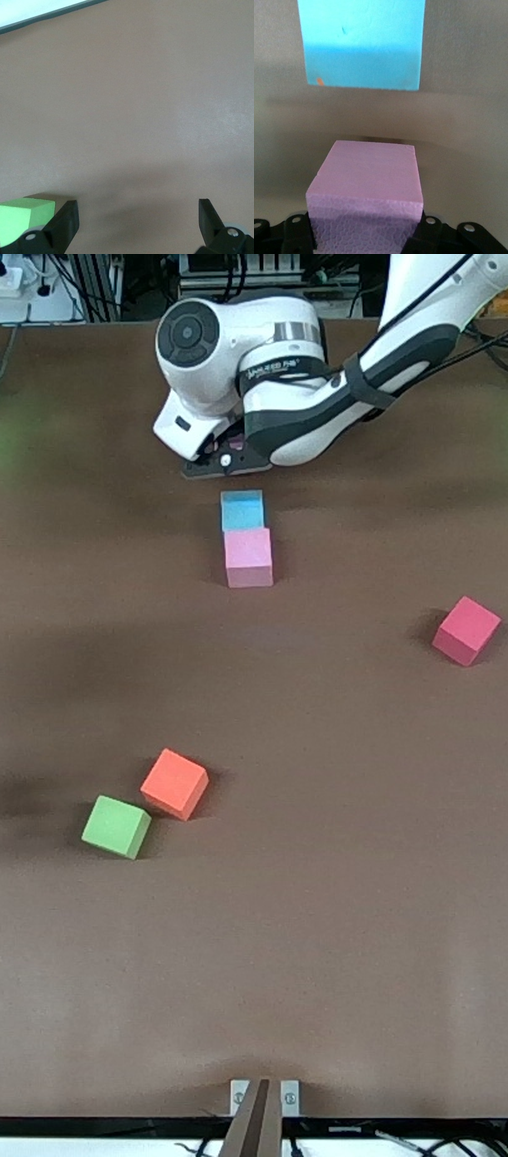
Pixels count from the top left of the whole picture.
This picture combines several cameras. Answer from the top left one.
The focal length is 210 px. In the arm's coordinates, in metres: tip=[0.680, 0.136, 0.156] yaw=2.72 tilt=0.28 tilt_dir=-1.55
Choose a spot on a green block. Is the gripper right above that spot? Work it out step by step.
Green block: at (13, 222)
Spot straight below the gripper: (157, 179)
Offset right in the image ≈ -0.189 m
Offset up in the image ≈ -0.050 m
Image right, in the arm's axes = (cos(yaw), sin(yaw)) = (cos(2.72), sin(2.72)) = (-0.912, 0.409)
Image up, in the arm's axes = (-sin(yaw), cos(yaw)) = (-0.409, -0.912)
Move = offset right × image right + offset up × image up = -0.189 × (-0.912, 0.409) + (-0.050) × (-0.409, -0.912) = (0.193, -0.032) m
New position = tip + move = (0.680, 0.136) + (0.193, -0.032) = (0.873, 0.104) m
Length of the move = √(0.193² + (-0.032)²) = 0.196 m
Lined up (within 0.02 m)? 0.196 ≥ 0.02, so no
